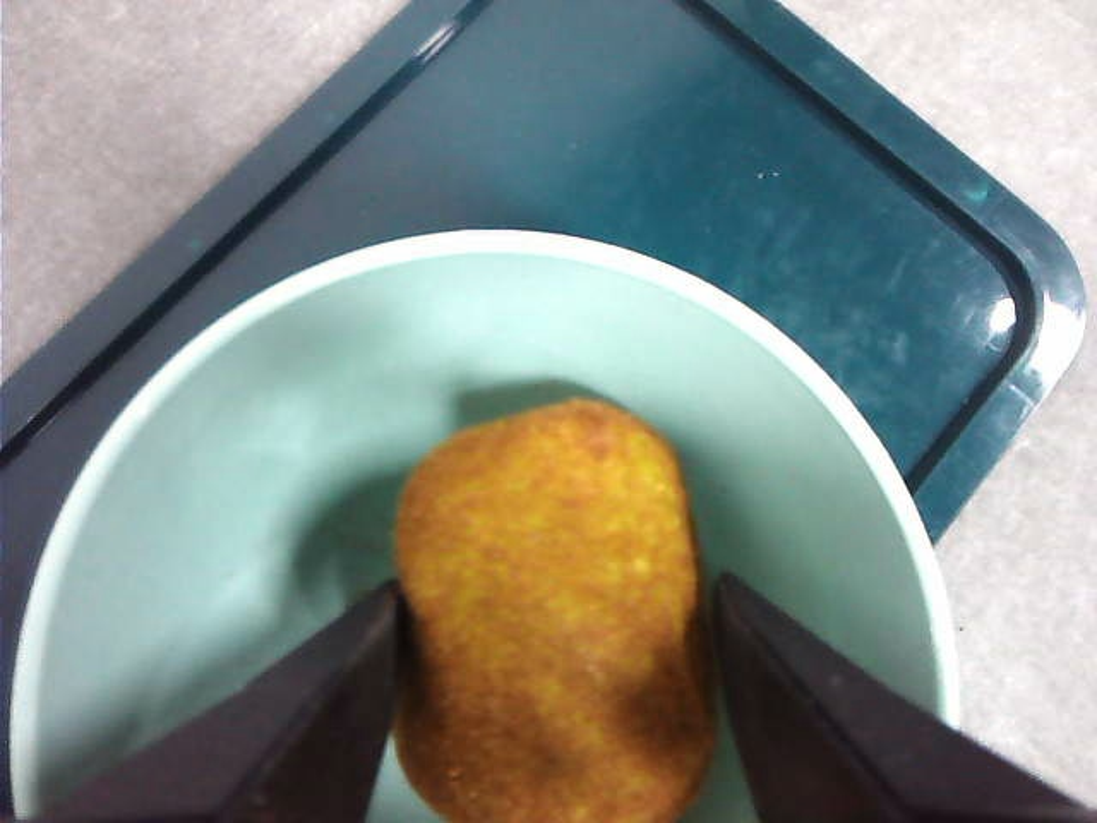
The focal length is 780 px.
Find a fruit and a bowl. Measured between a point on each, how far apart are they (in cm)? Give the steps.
Fruit: pixel (549, 600), depth: about 10.8 cm
Bowl: pixel (225, 516), depth: about 13.3 cm
Difference in the image plane: about 5.6 cm
Depth difference = 13.3 - 10.8 = 2.5 cm
Distance = sqrt(difference in the image plane^2 + depth difference^2) = sqrt(5.6^2 + 2.5^2) = 6.1 cm
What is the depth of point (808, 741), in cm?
8.6
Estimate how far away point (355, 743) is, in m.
0.100
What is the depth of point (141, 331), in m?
0.167
